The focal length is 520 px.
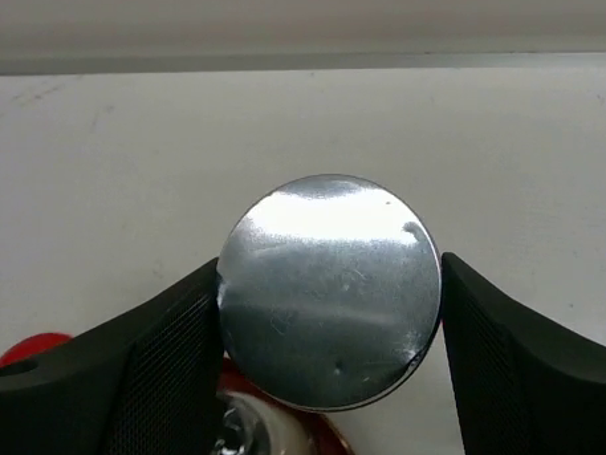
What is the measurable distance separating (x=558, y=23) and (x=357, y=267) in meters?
0.388

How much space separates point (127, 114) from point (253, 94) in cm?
13.4

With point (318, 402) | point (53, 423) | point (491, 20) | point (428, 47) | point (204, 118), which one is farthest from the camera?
point (204, 118)

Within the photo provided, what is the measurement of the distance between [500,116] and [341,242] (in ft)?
1.091

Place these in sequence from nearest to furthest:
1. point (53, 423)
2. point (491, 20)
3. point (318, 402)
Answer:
point (53, 423), point (318, 402), point (491, 20)

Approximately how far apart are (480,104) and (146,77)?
0.340 metres

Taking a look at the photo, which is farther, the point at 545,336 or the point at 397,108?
the point at 397,108

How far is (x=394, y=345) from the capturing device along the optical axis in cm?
12.2

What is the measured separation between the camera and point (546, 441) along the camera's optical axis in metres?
0.066

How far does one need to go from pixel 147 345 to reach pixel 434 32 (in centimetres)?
43.5

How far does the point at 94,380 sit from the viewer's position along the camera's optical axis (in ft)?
0.250

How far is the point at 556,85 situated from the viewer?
40.6 centimetres

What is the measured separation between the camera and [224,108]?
1.636 ft

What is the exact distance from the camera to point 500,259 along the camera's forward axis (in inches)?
14.18

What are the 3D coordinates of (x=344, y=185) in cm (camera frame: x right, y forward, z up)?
(1.1, 13.3, 1.1)

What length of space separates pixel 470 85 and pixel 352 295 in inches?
14.14

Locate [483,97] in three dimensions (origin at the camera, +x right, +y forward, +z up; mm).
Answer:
(151, 421, 109)

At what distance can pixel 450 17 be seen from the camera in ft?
1.419

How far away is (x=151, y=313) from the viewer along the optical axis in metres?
0.106

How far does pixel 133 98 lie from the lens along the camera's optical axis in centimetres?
54.0

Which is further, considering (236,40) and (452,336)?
(236,40)

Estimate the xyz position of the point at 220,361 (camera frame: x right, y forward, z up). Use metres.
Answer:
(-0.021, 0.140, -0.035)

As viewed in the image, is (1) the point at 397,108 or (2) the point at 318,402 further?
(1) the point at 397,108
